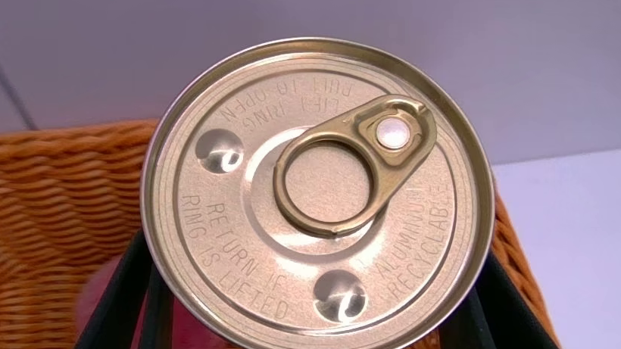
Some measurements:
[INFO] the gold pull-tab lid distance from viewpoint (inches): 3.8
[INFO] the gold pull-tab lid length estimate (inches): 1.4
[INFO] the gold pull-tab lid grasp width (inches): 0.8
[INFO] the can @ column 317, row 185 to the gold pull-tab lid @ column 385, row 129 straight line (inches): 0.7
